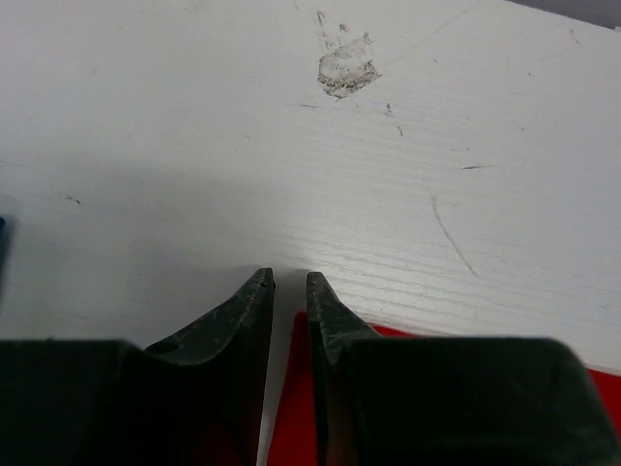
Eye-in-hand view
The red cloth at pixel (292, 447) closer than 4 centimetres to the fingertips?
No

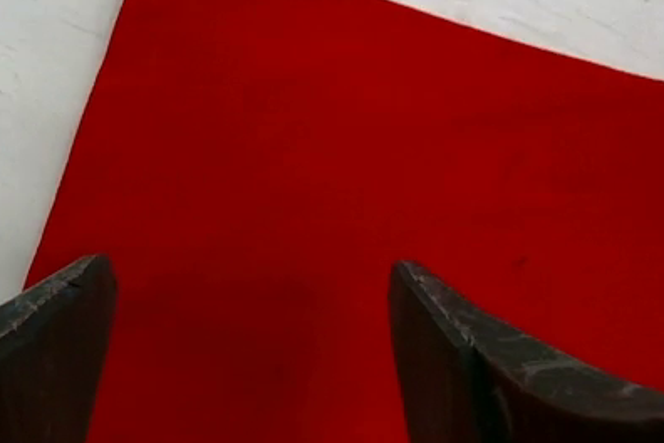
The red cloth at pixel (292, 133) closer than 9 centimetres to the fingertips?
Yes

